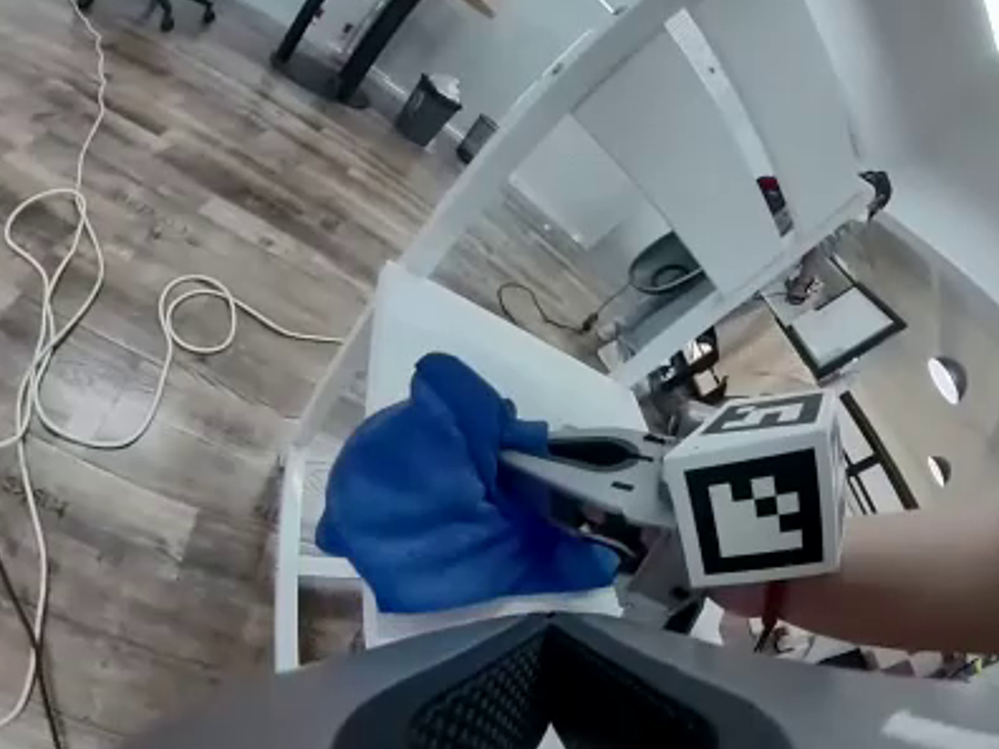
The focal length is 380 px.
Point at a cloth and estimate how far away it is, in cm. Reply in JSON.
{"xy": [427, 503], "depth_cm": 19.6}
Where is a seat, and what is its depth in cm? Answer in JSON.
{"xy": [394, 336], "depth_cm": 26.5}
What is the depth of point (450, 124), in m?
2.078
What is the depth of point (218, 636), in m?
0.364
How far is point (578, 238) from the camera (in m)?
2.820
